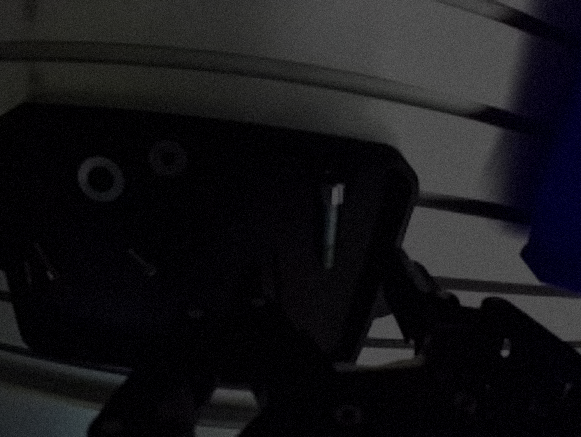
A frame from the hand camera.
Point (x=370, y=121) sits 19.8 cm from the camera.
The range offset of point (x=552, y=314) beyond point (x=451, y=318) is 15.0 cm.
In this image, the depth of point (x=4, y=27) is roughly 15.8 cm.
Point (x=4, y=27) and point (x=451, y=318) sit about 21.5 cm from each other.
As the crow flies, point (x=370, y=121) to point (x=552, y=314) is 20.1 cm.
